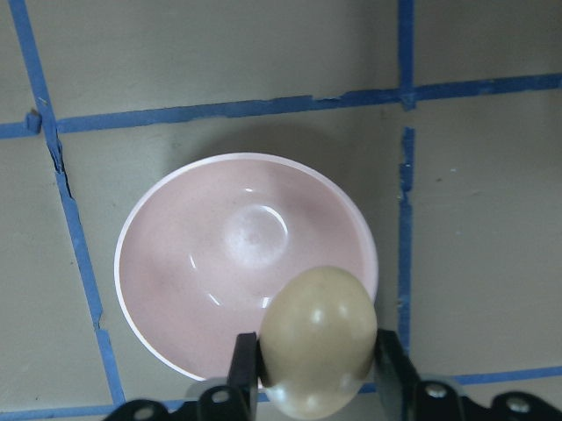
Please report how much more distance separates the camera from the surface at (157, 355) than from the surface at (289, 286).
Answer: Something like 90 millimetres.
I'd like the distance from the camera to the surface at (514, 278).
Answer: About 314 millimetres.
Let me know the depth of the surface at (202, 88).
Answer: Looks like 266 millimetres.
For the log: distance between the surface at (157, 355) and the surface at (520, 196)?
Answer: Approximately 269 millimetres.
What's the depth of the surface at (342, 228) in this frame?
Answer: 254 millimetres from the camera.
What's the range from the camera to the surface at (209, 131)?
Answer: Its depth is about 274 millimetres.
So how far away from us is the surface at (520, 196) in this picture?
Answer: It's roughly 293 millimetres from the lens.
